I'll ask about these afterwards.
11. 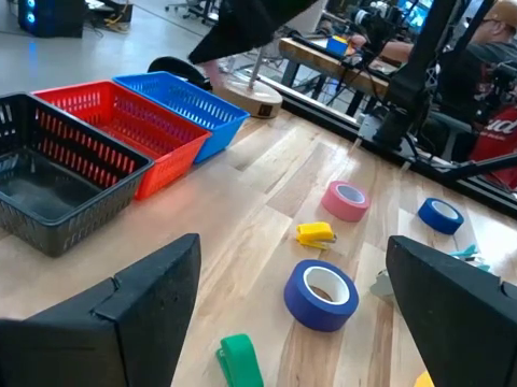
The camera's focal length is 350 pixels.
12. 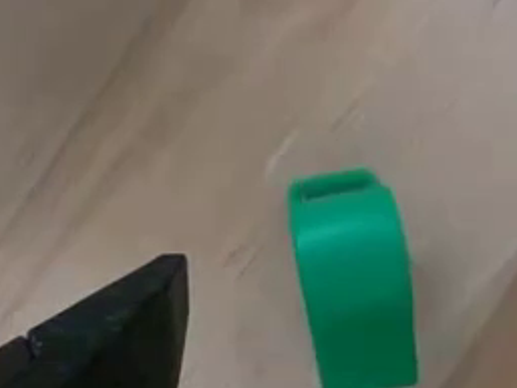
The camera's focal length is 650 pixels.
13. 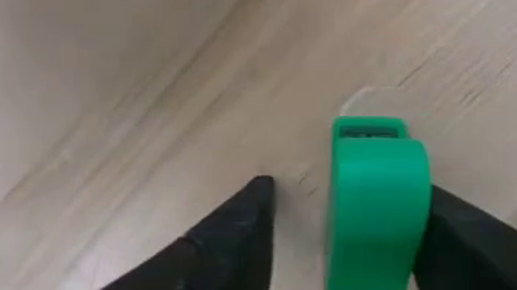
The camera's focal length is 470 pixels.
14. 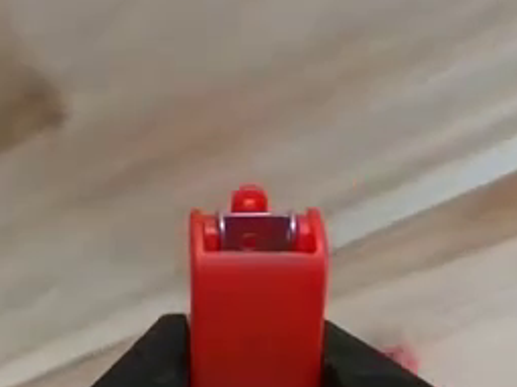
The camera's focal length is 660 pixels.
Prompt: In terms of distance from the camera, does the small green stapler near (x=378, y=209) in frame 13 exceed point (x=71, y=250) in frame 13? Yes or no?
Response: No

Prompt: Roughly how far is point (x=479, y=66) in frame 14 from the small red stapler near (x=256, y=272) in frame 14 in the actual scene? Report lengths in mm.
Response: roughly 57 millimetres

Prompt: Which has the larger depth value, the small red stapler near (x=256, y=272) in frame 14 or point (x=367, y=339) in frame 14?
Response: Point (x=367, y=339) in frame 14 is more distant.

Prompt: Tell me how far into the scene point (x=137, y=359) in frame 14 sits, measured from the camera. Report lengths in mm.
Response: 82 millimetres, roughly.

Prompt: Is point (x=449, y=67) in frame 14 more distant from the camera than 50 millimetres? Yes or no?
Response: Yes

